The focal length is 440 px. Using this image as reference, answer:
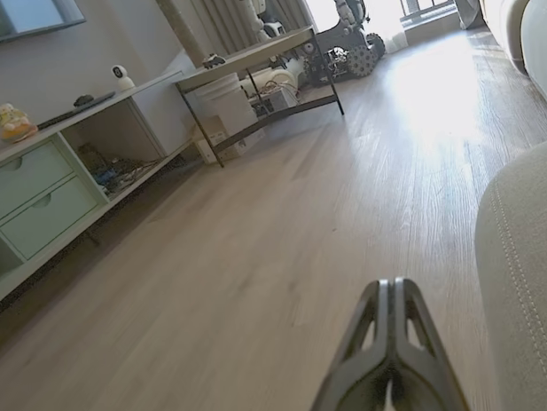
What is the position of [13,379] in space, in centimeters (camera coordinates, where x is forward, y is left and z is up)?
(139.1, 69.8, -48.2)

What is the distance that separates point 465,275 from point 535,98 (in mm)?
982

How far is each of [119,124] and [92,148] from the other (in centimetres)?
20.4

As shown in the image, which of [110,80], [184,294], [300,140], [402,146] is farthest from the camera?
[110,80]

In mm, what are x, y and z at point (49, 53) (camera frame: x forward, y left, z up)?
(2493, 1065, 739)

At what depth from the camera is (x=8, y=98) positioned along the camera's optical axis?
2.241 meters

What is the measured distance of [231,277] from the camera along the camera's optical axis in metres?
1.305

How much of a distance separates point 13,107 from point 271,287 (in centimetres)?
152.2

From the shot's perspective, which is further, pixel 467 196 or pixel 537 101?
pixel 537 101

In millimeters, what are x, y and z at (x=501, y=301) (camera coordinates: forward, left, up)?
(320, -179, -77)

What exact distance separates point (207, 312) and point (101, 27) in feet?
7.328

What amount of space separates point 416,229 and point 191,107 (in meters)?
1.588

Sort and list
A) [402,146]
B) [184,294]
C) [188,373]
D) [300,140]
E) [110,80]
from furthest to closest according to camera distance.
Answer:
[110,80], [300,140], [402,146], [184,294], [188,373]

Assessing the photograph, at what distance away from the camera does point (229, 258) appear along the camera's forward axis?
142.5 centimetres

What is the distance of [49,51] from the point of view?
98.33 inches

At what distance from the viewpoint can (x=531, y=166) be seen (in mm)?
413

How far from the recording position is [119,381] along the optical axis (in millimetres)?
1111

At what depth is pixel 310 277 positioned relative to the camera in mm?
1098

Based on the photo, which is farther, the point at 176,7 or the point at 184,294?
the point at 176,7

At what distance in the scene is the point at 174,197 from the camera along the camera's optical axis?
238.4cm

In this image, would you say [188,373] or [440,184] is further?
[440,184]

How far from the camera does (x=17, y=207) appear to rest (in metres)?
1.738

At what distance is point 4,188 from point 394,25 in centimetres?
306.7
